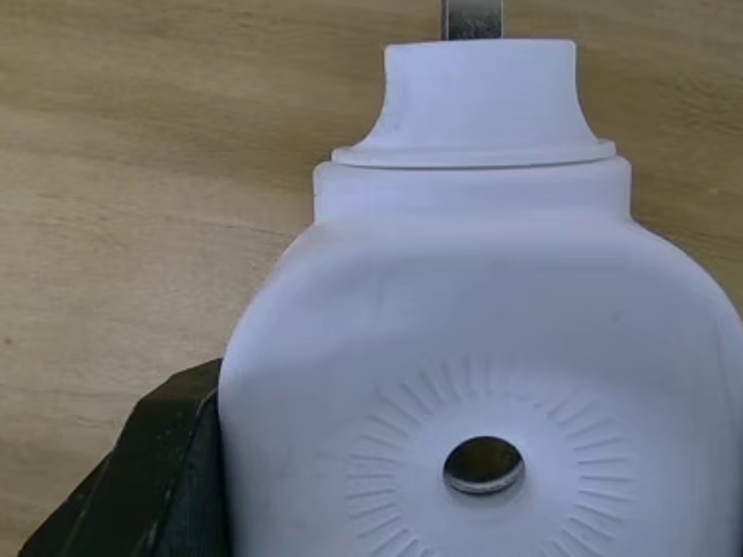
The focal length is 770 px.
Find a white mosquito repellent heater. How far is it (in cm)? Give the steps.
Position in the image: (490, 388)
Edges: (254, 298), (726, 298)
Size in the image = 726 - 254 = 472 px
Actual size: about 4.9 cm
Distance from the camera = focal length * actual size / size in the image = 770 * 4.9 / 472 = 8.0 cm
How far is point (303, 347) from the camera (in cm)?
7.6
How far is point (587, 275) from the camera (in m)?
0.07
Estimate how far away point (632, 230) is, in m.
0.08
